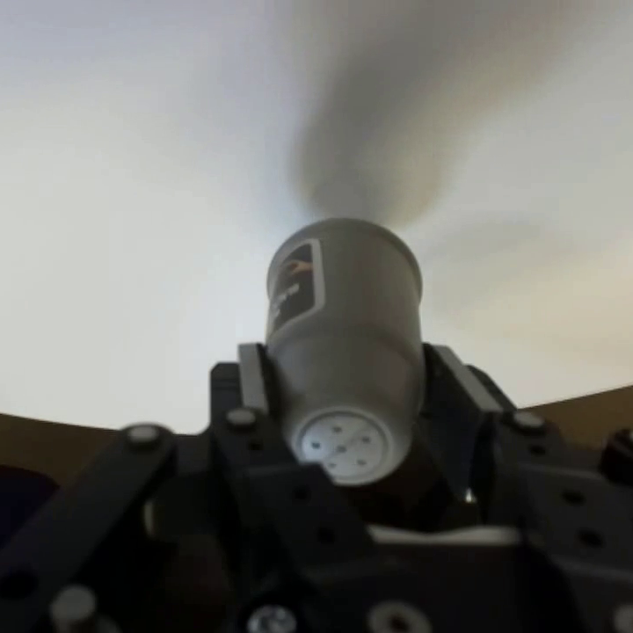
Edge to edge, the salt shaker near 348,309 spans 3.7 centimetres.
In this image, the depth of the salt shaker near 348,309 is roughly 15.5 centimetres.
